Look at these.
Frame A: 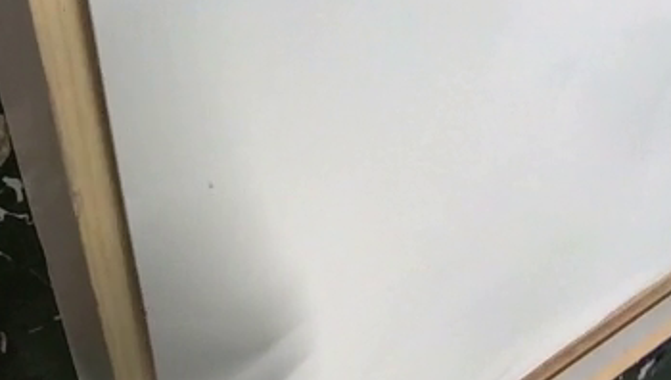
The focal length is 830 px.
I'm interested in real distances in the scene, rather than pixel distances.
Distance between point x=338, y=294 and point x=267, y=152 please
The real-world distance between point x=338, y=294 and point x=267, y=152 is approximately 0.051m.
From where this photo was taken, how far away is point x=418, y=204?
Point x=418, y=204 is at a depth of 0.191m.
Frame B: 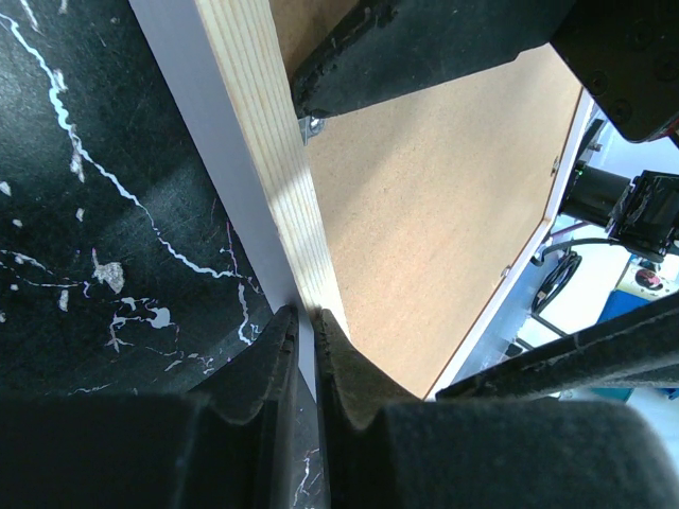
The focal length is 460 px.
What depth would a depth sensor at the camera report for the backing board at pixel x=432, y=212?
The estimated depth of the backing board at pixel x=432, y=212 from the camera is 0.221m.
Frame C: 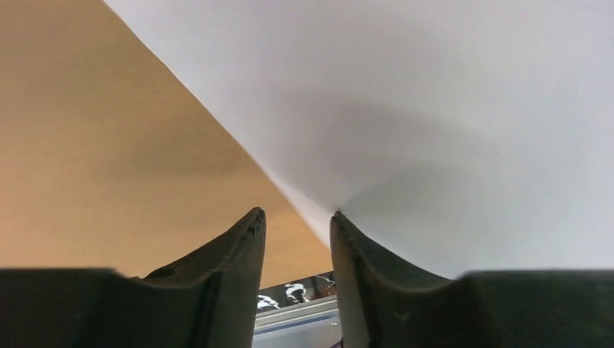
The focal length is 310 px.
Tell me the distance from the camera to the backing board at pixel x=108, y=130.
From the viewpoint of this photo, the backing board at pixel x=108, y=130 is 0.139m away.
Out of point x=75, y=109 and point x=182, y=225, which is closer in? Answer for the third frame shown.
Between point x=182, y=225 and point x=75, y=109, the nearer to the camera turns out to be point x=75, y=109.
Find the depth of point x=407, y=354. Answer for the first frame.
The depth of point x=407, y=354 is 0.226m.
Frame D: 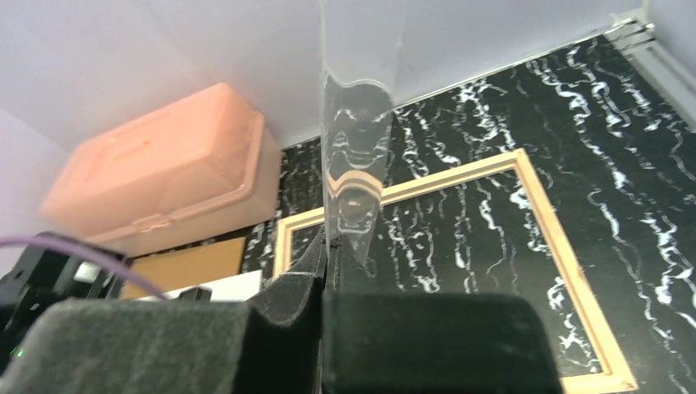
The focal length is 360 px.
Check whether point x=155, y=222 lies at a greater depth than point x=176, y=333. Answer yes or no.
Yes
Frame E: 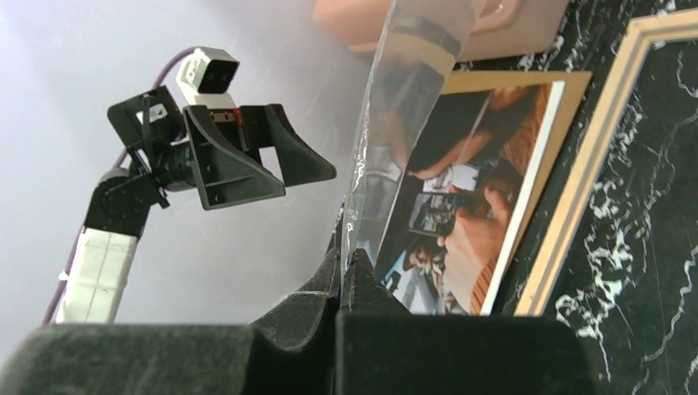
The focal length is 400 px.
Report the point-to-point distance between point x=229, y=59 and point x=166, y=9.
Point x=229, y=59 and point x=166, y=9 are 0.398m apart.
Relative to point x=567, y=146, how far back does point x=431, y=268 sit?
Behind point x=567, y=146, at a greater camera distance, sits point x=431, y=268, by 0.141m.
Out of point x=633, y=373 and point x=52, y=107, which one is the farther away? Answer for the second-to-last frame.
Of point x=633, y=373 and point x=52, y=107, the one with the larger depth is point x=52, y=107.
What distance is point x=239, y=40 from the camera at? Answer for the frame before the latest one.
Seen from the camera, point x=239, y=40 lies at a depth of 0.636m.
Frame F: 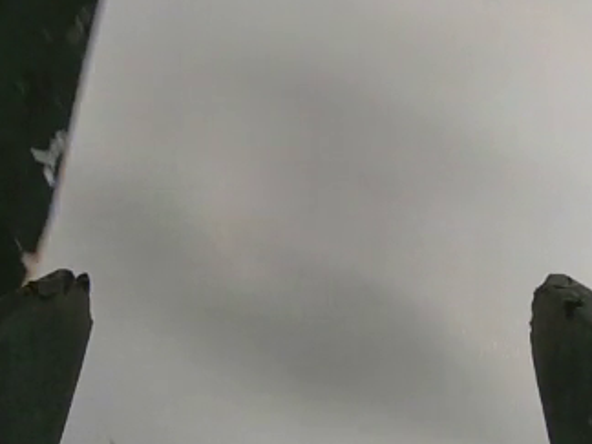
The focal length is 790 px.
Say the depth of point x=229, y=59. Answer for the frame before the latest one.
Point x=229, y=59 appears at a camera distance of 0.427m.
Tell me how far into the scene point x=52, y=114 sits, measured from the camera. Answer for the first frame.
Seen from the camera, point x=52, y=114 lies at a depth of 0.106m.
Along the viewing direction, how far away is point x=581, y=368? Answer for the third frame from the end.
The depth at point x=581, y=368 is 0.388m.
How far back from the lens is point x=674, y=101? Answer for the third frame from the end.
Point x=674, y=101 has a depth from the camera of 0.515m.
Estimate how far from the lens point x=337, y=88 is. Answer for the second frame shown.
From where the picture was taken, point x=337, y=88 is about 0.107m away.
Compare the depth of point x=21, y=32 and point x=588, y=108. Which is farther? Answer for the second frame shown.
Given point x=21, y=32 and point x=588, y=108, the farther one from the lens is point x=588, y=108.
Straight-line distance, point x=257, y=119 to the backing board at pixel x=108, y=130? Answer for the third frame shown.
The distance from point x=257, y=119 to the backing board at pixel x=108, y=130 is 0.067m.
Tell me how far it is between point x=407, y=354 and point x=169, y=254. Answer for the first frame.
Going straight from point x=407, y=354 to point x=169, y=254 covers 0.103m.
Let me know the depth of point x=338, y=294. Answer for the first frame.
The estimated depth of point x=338, y=294 from the camera is 0.186m.
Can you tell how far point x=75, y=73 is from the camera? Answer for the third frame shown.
The estimated depth of point x=75, y=73 from the camera is 0.117m.
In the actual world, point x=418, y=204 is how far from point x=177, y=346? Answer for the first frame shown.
A string stretched from point x=418, y=204 to point x=177, y=346 would measure 0.067m.
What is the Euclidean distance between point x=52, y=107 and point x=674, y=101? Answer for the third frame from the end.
Straight-line distance, point x=52, y=107 to point x=674, y=101: 1.110m.
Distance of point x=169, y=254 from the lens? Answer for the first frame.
From where the picture was taken, point x=169, y=254 is about 0.141m away.
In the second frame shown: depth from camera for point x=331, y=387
Measured from the camera, point x=331, y=387 is 0.082m away.
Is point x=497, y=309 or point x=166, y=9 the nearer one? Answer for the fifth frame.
Of point x=497, y=309 and point x=166, y=9, the shallower in depth is point x=497, y=309.
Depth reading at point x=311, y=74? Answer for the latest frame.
Seen from the camera, point x=311, y=74 lies at a depth of 0.224m.
